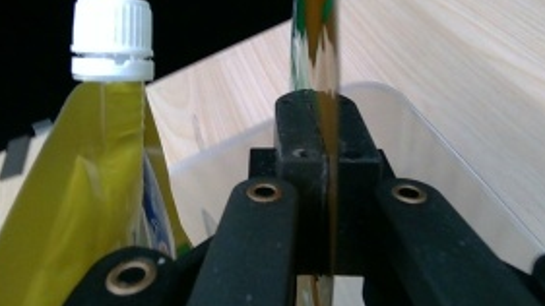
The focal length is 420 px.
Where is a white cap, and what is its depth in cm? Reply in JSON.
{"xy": [111, 47], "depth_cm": 10.4}
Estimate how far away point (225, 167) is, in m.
0.226
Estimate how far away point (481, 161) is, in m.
0.274
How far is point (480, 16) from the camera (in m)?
0.358
